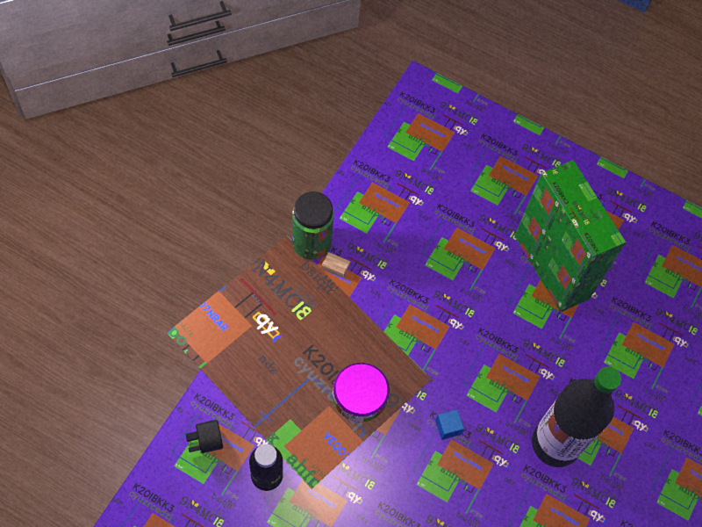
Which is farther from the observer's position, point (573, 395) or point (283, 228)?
point (283, 228)

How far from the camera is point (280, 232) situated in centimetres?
254.0

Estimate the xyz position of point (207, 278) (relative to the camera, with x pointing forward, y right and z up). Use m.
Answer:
(2.481, -0.324, -0.035)

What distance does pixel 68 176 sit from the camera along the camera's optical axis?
101.22 inches

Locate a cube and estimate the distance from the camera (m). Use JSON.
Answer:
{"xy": [449, 424], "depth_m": 1.637}

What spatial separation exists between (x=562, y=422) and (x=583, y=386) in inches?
2.76

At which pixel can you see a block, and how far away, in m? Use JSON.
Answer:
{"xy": [335, 264], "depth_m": 1.752}

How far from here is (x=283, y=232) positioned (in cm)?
254.1

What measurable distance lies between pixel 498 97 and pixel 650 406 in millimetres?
1213

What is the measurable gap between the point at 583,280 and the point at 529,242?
5.49 inches

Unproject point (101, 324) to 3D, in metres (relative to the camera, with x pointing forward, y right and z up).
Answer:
(2.421, -0.550, -0.134)

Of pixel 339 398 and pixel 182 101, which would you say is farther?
pixel 182 101

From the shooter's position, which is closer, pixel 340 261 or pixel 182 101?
pixel 340 261

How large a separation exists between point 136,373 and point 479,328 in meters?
0.93

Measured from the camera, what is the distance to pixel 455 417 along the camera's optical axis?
1642 mm

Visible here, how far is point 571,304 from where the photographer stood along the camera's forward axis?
5.726 feet

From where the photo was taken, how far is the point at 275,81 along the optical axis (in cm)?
271.4

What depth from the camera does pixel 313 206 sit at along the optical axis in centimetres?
167.4

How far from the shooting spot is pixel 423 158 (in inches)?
73.41
